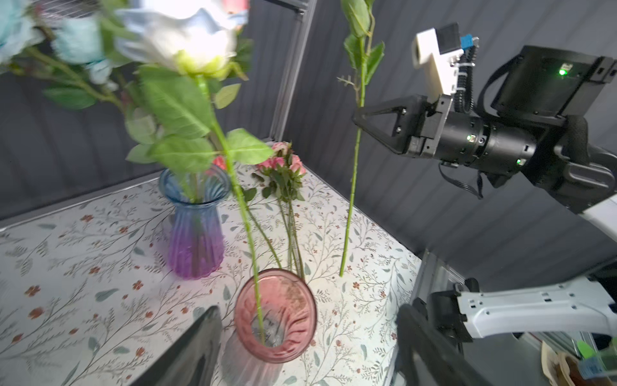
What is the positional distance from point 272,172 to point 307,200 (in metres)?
0.147

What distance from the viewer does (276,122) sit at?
925 millimetres

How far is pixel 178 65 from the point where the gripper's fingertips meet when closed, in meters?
0.180

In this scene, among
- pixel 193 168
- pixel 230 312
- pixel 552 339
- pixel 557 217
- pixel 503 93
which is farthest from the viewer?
pixel 552 339

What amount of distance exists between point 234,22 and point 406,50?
1.921 feet

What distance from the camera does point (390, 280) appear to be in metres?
0.613

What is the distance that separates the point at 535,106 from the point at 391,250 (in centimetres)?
54.0

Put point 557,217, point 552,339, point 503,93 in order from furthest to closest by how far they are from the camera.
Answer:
point 552,339 → point 557,217 → point 503,93

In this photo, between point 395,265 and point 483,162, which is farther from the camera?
point 395,265

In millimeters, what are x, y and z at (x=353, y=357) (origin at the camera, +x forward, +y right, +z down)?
(446, 92, 318)

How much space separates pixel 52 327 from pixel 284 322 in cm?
36.8

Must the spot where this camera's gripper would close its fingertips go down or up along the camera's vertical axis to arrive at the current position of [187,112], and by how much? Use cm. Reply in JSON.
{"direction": "up", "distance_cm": 11.4}

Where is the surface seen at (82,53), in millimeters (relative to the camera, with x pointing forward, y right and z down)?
(211, -221, -127)

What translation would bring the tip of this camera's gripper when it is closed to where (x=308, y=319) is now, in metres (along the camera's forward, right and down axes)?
(0.174, 0.000, 0.096)

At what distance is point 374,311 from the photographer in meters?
0.531

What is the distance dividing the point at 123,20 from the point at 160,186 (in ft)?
0.708

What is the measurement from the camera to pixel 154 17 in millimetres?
140

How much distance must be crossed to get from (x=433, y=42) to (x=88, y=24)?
1.183ft

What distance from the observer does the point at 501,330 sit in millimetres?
398

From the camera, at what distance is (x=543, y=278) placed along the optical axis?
59.0 centimetres

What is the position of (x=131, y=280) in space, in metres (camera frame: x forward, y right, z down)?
(0.413, -0.339, 0.156)

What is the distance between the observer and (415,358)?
80 millimetres

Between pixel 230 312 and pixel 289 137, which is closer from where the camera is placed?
pixel 230 312

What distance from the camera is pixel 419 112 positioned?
0.858 ft

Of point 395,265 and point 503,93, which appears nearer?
point 503,93

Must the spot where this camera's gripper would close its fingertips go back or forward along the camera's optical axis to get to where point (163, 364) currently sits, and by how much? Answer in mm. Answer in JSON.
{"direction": "back", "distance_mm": 31}

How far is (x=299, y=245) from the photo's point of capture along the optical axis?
23.34 inches
